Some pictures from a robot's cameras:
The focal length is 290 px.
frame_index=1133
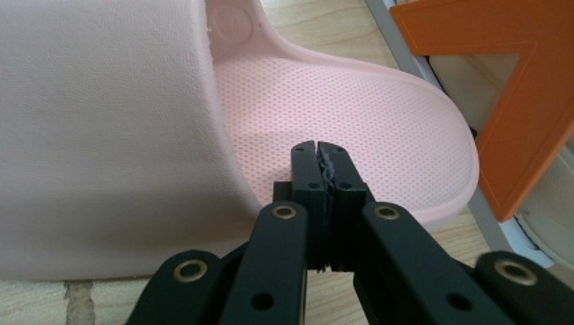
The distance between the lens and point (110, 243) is 8.8 centimeters.
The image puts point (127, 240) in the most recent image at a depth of 8.8 centimeters.
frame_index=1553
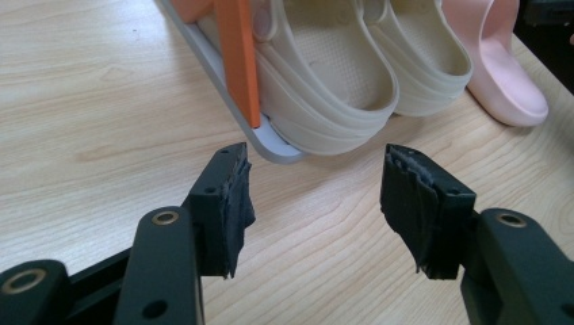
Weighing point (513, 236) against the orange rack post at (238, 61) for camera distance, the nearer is point (513, 236).
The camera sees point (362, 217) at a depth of 22.2 centimeters.
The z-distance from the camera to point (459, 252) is 7.8 centimeters.
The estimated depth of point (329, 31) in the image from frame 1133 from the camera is 18.3 centimeters.
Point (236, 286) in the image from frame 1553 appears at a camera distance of 17.1 centimeters.
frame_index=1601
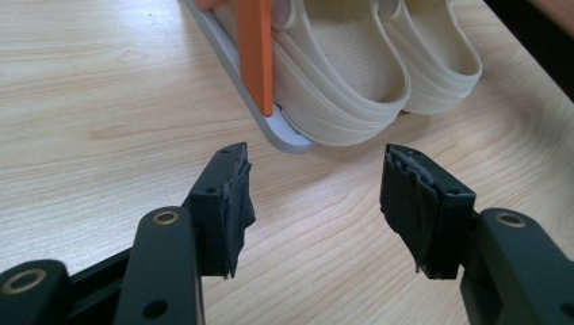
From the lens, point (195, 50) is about 23.2 centimeters away.
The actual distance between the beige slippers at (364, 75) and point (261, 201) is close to 12.4 centimeters.
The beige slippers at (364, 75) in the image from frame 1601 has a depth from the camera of 22.6 centimeters.
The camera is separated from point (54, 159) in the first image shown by 6.8 centimeters.
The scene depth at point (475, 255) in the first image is 16.0 centimeters.
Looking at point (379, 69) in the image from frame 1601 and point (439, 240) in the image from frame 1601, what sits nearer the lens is point (439, 240) in the image from frame 1601.
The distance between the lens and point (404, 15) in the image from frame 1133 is 17.8 centimeters.
